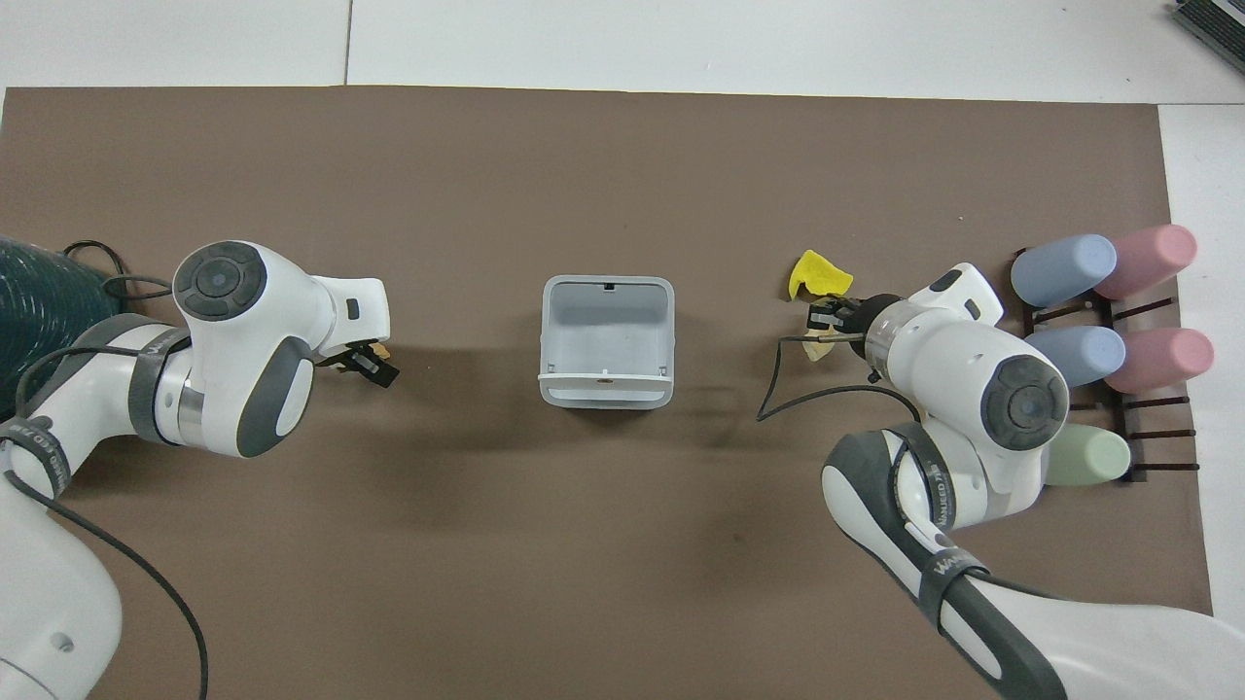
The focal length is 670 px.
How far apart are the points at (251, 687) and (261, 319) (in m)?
0.534
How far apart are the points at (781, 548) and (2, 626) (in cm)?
73.6
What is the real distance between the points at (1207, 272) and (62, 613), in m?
1.253
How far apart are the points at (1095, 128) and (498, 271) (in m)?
0.851
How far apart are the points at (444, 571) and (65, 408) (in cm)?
45.3
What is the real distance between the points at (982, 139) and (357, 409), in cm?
92.4
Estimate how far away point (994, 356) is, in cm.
50.1
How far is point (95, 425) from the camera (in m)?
0.544
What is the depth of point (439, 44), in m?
0.937
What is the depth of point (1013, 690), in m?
0.428
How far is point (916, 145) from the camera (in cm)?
92.5
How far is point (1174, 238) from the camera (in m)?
0.782
